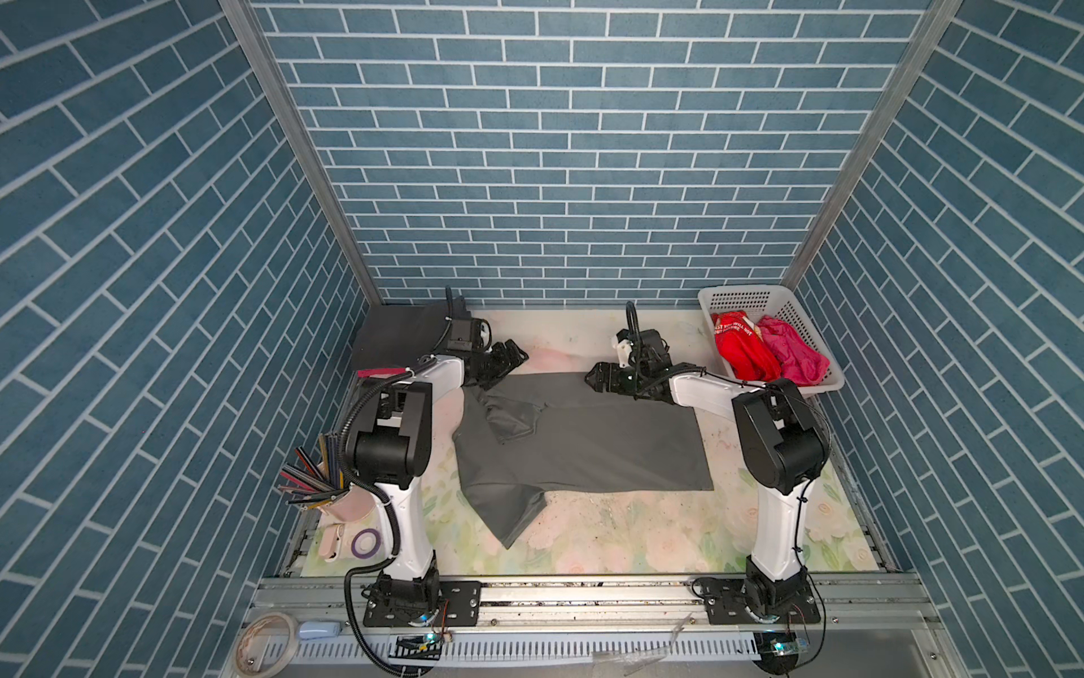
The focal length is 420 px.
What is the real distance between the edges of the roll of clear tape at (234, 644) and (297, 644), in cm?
10.5
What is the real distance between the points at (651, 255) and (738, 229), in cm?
22.6
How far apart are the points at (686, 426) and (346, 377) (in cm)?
86.6
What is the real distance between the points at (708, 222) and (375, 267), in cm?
90.3
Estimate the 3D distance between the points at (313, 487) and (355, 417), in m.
0.411
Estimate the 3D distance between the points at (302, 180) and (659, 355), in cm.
85.7
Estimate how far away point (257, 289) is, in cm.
76.1
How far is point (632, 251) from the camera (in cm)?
111.8
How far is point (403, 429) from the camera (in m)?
0.546
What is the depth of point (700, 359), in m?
1.129
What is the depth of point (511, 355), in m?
0.934
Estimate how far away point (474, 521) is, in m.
0.851
